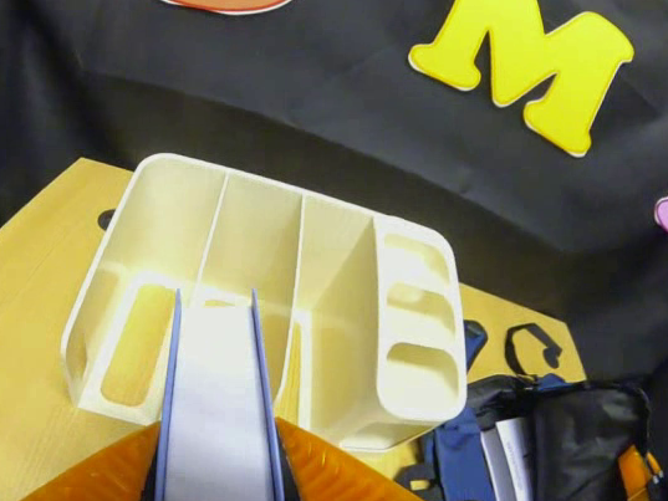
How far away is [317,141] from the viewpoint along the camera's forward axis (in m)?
0.561

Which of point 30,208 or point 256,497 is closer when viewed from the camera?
point 256,497

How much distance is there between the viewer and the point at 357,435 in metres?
0.339

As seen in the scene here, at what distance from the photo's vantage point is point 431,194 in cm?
61.7

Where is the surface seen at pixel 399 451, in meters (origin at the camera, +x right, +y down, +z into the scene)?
(0.093, 0.259, 0.401)

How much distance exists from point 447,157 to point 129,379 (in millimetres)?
548

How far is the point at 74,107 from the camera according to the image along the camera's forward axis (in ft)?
1.622

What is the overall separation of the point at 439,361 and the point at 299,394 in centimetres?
16.3

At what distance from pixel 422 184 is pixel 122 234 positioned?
1.494ft

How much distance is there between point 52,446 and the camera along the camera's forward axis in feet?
0.758

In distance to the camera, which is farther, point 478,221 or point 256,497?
point 478,221

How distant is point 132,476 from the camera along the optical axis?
0.081 metres

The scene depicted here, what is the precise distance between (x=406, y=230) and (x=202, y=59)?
0.378 metres

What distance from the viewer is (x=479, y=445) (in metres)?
0.412

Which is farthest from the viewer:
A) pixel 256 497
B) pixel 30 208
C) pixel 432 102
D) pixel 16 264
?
pixel 432 102

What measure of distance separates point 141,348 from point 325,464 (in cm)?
31.6

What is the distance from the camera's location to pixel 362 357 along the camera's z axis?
341mm

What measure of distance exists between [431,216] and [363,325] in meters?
0.344

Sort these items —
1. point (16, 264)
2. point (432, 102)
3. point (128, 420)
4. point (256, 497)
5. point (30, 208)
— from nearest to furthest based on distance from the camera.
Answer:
point (256, 497) < point (128, 420) < point (16, 264) < point (30, 208) < point (432, 102)

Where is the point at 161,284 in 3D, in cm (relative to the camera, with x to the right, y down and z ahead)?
(-20.0, 4.5, 42.4)

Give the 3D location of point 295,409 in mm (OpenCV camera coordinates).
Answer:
(-33, 193, 390)

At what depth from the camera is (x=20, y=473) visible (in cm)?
19.6

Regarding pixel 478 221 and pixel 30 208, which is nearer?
pixel 30 208
